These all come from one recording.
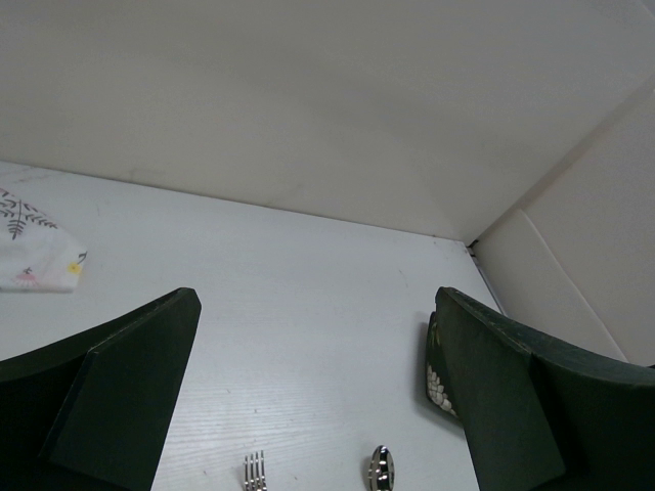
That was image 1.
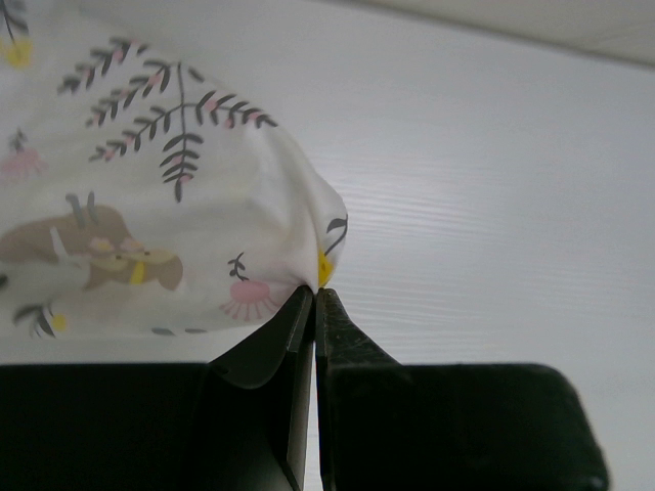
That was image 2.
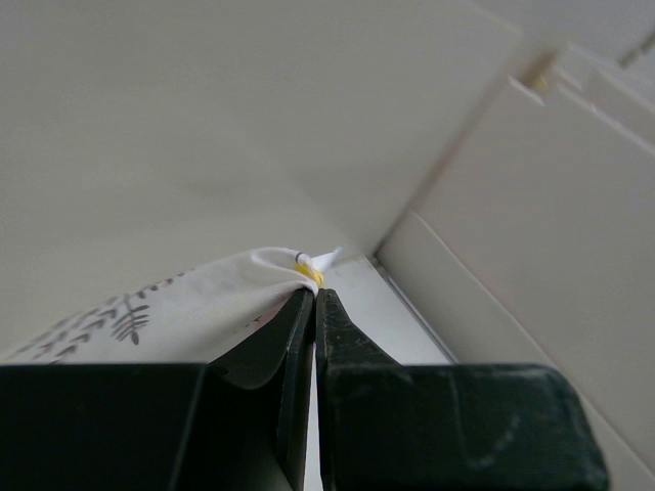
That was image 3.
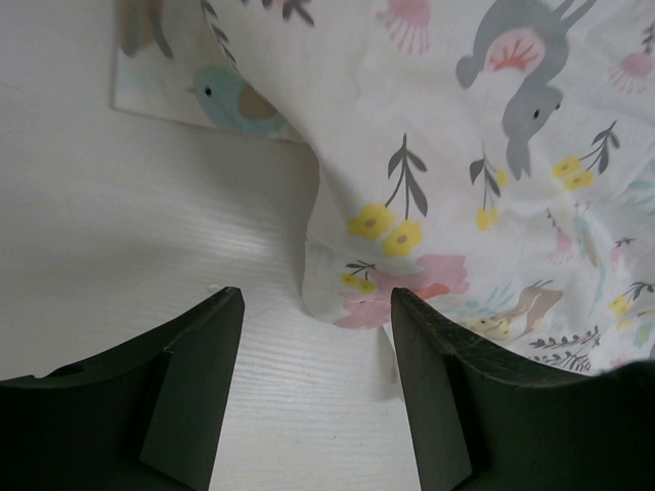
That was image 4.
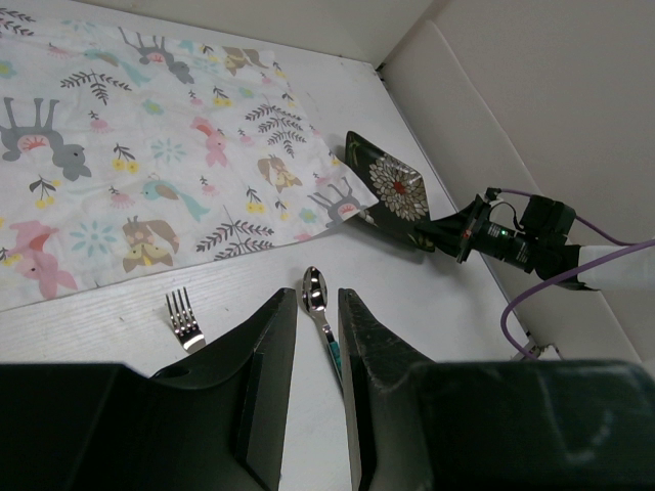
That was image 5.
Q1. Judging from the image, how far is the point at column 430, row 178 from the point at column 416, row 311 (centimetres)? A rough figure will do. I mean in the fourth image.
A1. 5 cm.

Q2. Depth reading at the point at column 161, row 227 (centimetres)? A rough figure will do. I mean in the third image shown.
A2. 47 cm.

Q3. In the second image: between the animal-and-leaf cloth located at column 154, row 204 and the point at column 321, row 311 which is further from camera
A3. The animal-and-leaf cloth located at column 154, row 204.

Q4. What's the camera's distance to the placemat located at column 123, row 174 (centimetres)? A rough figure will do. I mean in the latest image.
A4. 43 cm.

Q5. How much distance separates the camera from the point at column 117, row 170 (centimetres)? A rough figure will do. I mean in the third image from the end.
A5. 37 cm.

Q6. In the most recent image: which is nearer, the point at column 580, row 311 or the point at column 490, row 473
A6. The point at column 490, row 473.

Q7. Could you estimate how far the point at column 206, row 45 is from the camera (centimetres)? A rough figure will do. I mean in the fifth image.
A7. 61 cm.

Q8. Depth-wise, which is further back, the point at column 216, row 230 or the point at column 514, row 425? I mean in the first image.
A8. The point at column 216, row 230.

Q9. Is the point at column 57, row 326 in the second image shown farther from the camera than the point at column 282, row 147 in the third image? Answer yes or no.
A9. No.

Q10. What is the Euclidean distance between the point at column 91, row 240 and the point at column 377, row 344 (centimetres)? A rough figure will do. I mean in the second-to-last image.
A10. 15 cm.

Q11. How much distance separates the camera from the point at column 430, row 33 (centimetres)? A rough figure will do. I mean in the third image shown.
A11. 49 cm.

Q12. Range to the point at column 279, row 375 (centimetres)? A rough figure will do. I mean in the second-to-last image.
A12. 20 cm.

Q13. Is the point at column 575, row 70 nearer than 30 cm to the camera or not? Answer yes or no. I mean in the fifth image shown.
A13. No.

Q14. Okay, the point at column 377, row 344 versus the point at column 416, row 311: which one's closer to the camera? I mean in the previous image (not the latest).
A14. The point at column 416, row 311.

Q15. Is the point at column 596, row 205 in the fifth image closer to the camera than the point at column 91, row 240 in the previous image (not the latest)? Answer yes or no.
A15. No.

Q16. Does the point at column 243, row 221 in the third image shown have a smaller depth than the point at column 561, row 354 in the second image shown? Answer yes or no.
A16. No.

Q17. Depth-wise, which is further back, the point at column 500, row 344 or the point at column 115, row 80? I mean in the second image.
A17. The point at column 500, row 344.

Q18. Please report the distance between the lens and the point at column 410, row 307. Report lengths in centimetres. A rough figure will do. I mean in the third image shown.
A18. 93 cm.

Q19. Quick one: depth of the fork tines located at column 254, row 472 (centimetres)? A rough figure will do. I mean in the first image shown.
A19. 45 cm.

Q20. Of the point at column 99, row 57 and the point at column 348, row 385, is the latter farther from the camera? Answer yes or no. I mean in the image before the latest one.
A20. Yes.

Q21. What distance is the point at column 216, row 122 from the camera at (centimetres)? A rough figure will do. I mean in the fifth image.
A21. 55 cm.

